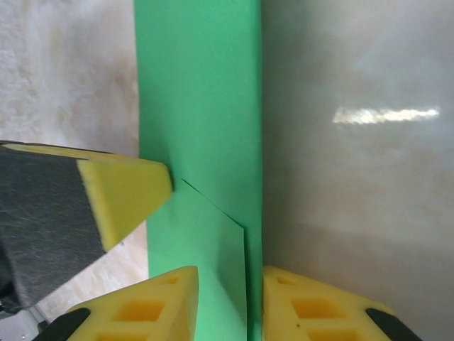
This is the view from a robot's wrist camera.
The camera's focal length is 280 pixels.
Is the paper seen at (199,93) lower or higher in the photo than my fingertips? The paper seen at (199,93) is higher in the photo.
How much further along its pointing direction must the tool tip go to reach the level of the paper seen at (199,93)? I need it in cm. Still 3.2 cm.
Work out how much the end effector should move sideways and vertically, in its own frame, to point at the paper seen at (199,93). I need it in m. You'd move 0.010 m left and 0.055 m up.
